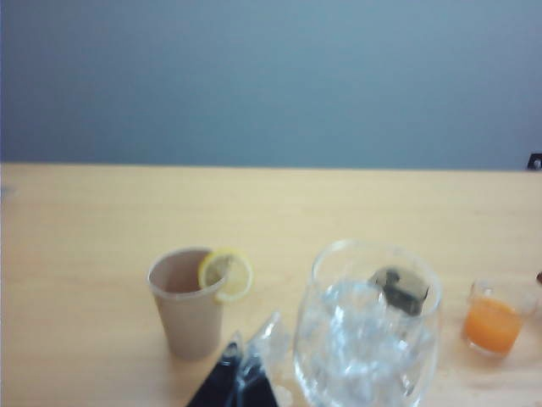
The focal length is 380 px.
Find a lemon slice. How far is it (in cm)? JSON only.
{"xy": [230, 263], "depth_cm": 35.8}
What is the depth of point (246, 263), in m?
0.362
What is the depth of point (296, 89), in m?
1.729
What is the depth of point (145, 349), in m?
0.390
